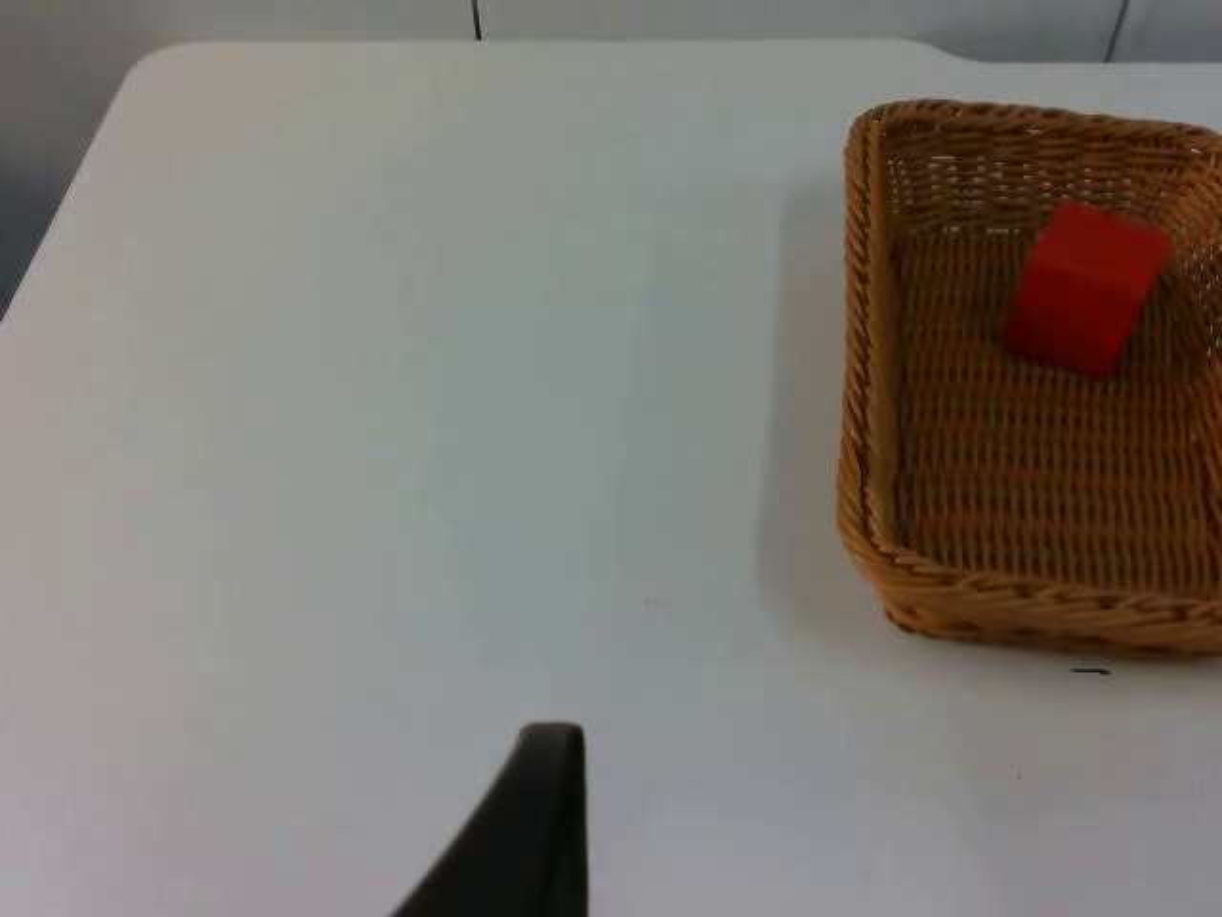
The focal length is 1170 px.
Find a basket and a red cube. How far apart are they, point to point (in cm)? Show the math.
Basket: at (860, 381), depth ≈ 45.6 cm
Red cube: at (1085, 287), depth ≈ 49.0 cm
Difference in the image plane ≈ 10.8 cm
Depth difference = 49.0 − 45.6 = 3.4 cm
Straight-line distance = √(difference in the image plane² + depth difference²) = √(10.8² + 3.4²) = 11.3 cm
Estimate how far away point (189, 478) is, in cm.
51.1
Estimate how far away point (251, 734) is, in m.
0.432
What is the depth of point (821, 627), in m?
0.456
